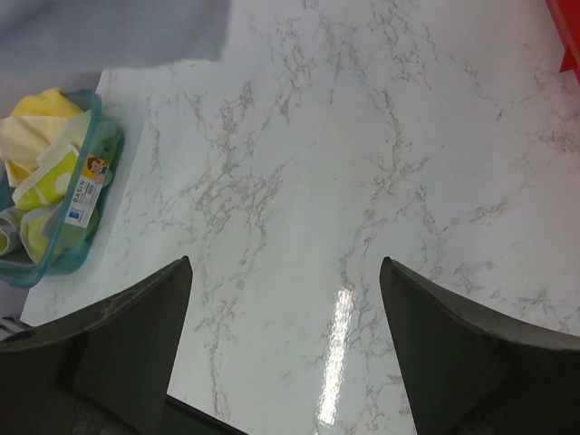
> Can you tell how far point column 317, row 165 is from the camera, in cm?
46.5 cm, roughly.
> Can you tell how far point column 478, row 396 is from the camera, in cm?
7.3 cm, roughly.
> Can you tell how far point column 244, row 69 is from the camera, in cm?
57.8 cm, roughly.
> Can you tell how far point column 459, row 200 is from the camera, in cm?
37.2 cm, roughly.
> Can you tell how far point column 49, row 299 is from the camera, in cm?
66.7 cm, roughly.
> Can you tell how far point column 70, row 129 is from the camera, in cm?
61.6 cm, roughly.
